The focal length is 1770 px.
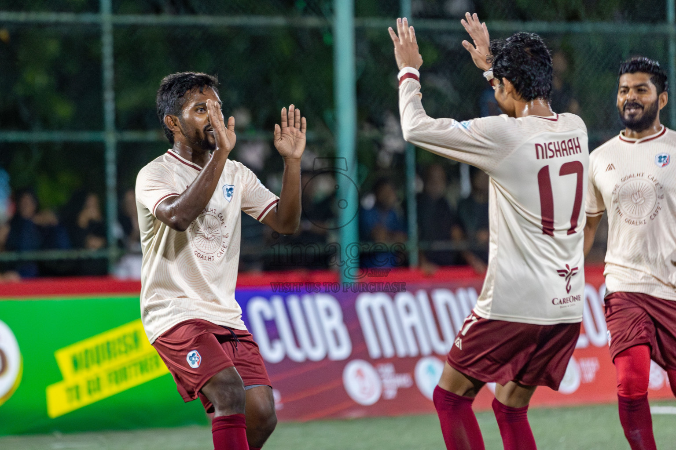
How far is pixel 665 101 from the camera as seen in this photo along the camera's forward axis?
10.5 m

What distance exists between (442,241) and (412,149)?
3.26 ft

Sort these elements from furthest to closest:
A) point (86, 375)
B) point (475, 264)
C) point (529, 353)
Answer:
point (475, 264) → point (86, 375) → point (529, 353)

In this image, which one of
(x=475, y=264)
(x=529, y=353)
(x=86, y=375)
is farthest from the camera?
(x=475, y=264)

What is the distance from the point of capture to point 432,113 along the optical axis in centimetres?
1870

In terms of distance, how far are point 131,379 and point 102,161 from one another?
14.2 feet

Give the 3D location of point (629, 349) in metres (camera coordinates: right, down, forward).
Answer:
(1.62, 0.69, 9.82)

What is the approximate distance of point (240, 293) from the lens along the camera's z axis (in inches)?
588

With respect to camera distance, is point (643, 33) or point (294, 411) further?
point (643, 33)

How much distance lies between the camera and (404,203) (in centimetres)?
1814

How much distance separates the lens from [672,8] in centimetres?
1920

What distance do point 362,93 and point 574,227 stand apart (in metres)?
9.59

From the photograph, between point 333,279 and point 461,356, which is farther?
point 333,279

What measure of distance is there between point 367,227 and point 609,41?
3713mm

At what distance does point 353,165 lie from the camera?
54.3ft

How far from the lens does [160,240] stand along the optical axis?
8656mm

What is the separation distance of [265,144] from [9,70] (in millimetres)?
2652

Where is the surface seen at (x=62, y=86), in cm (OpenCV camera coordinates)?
(-276, -139, 1773)

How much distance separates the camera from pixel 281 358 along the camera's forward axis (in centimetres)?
1498

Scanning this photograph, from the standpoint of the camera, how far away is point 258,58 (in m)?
17.8

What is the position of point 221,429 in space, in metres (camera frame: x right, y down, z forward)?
(-0.54, 0.94, 8.10)

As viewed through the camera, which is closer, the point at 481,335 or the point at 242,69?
the point at 481,335

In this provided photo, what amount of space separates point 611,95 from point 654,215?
9227mm
